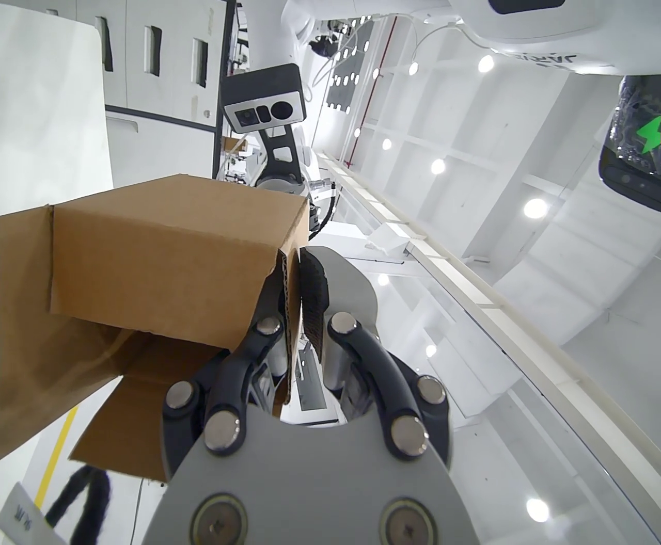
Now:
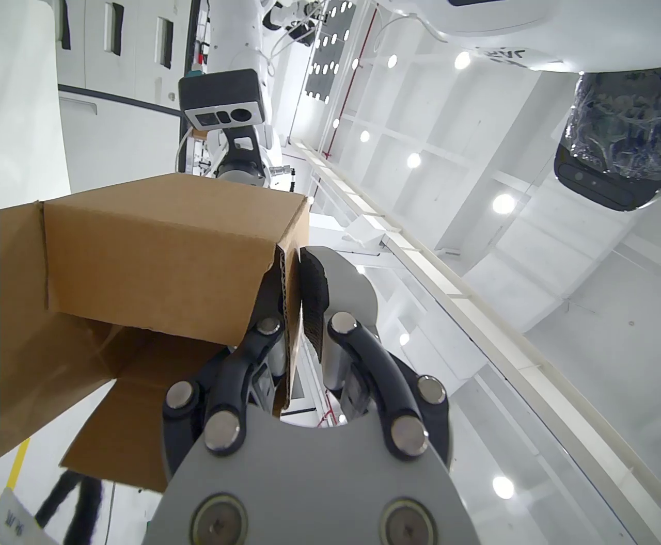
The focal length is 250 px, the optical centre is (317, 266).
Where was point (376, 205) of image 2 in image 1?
[400, 213]
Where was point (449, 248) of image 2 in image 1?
[477, 255]
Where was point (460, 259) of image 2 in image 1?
[490, 267]
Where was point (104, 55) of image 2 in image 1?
[143, 76]
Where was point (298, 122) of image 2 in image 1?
[320, 133]
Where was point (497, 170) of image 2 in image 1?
[528, 174]
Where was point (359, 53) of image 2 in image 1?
[380, 63]
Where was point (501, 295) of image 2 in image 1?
[535, 305]
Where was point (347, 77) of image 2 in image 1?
[368, 87]
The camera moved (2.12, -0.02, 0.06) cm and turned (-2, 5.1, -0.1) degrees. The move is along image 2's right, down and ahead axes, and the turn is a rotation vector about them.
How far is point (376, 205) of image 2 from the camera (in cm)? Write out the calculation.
In image 1: (400, 213)
Lens distortion: small
Corrected for the turn = (400, 213) rotated by (2, -5.1, 0.1) degrees = (377, 205)
Disparity in x = 377 − 376 = 1 px, too small to triangulate
Estimated depth ≈ 587.8 cm
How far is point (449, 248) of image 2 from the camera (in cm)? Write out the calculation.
In image 1: (477, 255)
Lens distortion: too large to triangulate
Estimated depth ≈ 529.7 cm
